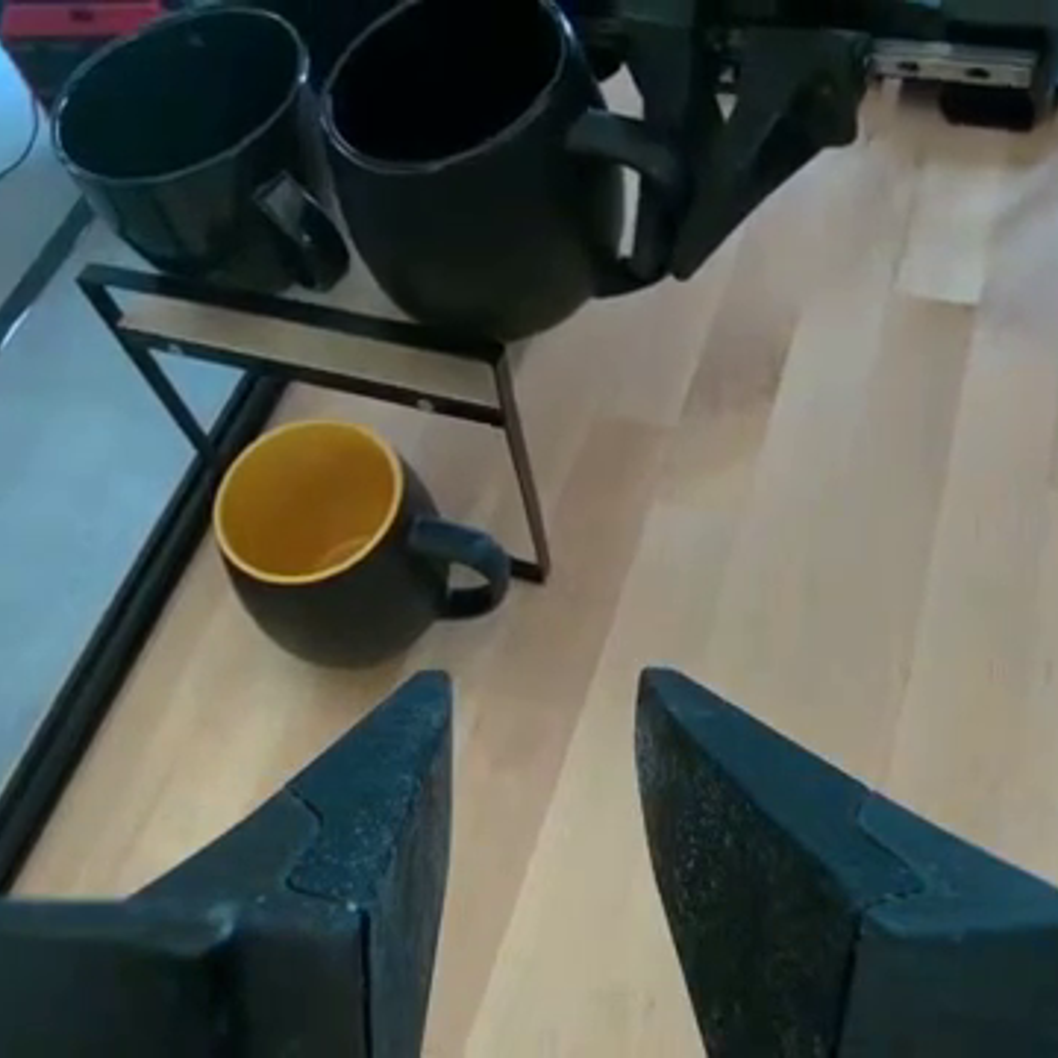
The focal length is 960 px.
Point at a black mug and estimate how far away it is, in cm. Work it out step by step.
Pixel: (454, 204)
Edges: (371, 265), (595, 84)
Apparent size = sqrt((595 - 371)^2 + (265 - 84)^2) = 288 px
Physical size: about 9.6 cm
Distance from the camera = focal length * physical size / apparent size = 960 * 9.6 / 288 = 32.0 cm
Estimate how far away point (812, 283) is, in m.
0.566
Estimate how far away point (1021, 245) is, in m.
0.553
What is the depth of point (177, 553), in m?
0.541
